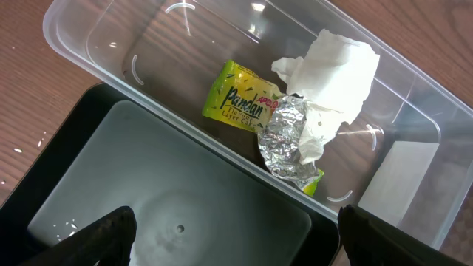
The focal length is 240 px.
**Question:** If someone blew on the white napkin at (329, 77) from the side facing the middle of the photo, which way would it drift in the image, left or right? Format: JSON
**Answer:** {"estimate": "right"}

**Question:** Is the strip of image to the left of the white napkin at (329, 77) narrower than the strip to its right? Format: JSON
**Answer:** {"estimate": "no"}

